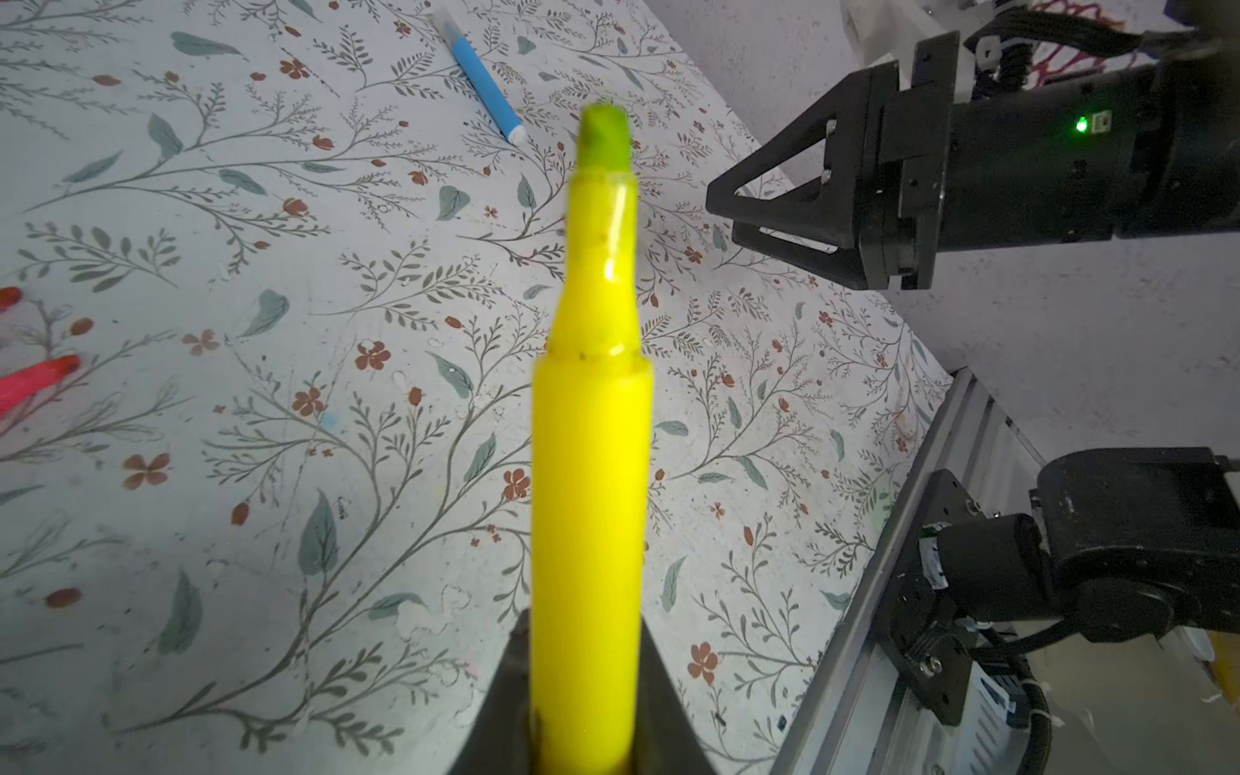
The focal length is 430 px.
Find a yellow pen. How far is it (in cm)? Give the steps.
Position in the image: (591, 372)
Endpoints: (533, 439), (650, 441)
Size in the image = √((650 − 533)² + (441 − 439)²) = 117 px
Actual size ≈ 1.5 cm
Depth = focal length × actual size ÷ size in the image = 430 × 1.5 ÷ 117 = 5.5 cm
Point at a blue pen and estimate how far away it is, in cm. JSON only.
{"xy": [467, 57], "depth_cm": 35.0}
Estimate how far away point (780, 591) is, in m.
0.272
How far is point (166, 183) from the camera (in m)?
0.216
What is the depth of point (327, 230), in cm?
24.3
